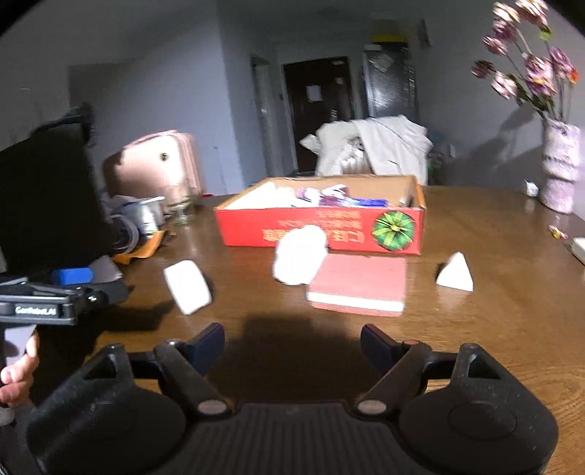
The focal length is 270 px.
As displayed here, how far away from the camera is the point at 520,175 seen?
2.474 feet

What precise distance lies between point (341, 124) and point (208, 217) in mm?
884

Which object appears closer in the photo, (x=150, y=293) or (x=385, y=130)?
(x=150, y=293)

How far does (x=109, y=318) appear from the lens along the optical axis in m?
0.33

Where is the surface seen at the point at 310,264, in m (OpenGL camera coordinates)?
(0.020, -0.001, -0.332)

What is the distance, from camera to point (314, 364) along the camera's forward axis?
23.1 centimetres

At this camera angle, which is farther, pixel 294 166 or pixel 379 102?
pixel 294 166

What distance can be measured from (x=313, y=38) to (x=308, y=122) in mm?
1692

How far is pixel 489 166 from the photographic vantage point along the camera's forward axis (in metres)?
1.03

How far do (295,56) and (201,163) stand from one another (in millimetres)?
2898

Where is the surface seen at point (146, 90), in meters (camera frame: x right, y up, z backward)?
(-1.839, 2.163, -2.512)

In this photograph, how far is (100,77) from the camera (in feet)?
7.78

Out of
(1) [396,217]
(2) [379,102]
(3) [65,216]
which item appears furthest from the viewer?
(2) [379,102]

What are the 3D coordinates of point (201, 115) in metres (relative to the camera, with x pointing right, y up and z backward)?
(-1.061, 1.699, -2.646)

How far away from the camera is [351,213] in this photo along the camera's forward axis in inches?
14.56

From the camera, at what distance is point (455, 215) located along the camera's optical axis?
1.583 feet

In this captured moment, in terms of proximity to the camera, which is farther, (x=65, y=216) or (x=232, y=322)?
(x=65, y=216)

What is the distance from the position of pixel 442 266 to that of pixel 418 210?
0.08 m

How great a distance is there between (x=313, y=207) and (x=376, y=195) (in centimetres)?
24.3

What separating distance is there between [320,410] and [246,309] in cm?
27.1

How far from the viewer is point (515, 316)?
0.22 m

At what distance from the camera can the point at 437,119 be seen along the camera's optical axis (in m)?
1.83

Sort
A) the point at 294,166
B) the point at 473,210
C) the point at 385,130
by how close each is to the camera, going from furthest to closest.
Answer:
the point at 294,166
the point at 385,130
the point at 473,210
